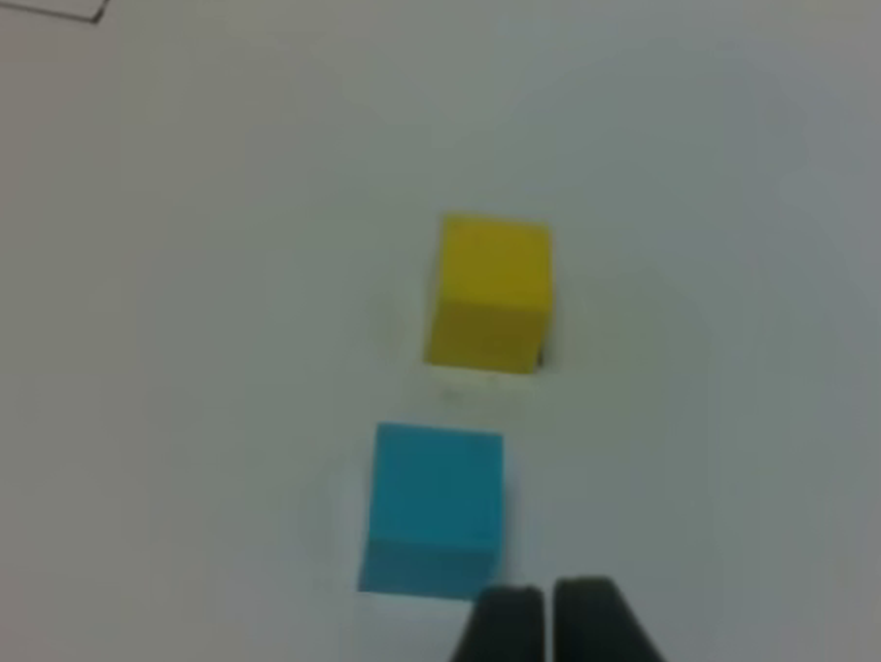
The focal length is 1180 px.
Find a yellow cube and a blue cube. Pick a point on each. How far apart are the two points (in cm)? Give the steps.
Yellow cube: at (496, 289), depth ~ 40.8 cm
Blue cube: at (436, 516), depth ~ 35.5 cm
Difference in the image plane ~ 7.3 cm
Depth difference = 40.8 - 35.5 = 5.3 cm
Distance = sqrt(difference in the image plane**2 + depth difference**2) = sqrt(7.3**2 + 5.3**2) = 9.0 cm
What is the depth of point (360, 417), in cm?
41.5
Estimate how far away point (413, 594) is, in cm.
37.7
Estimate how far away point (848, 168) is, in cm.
54.6
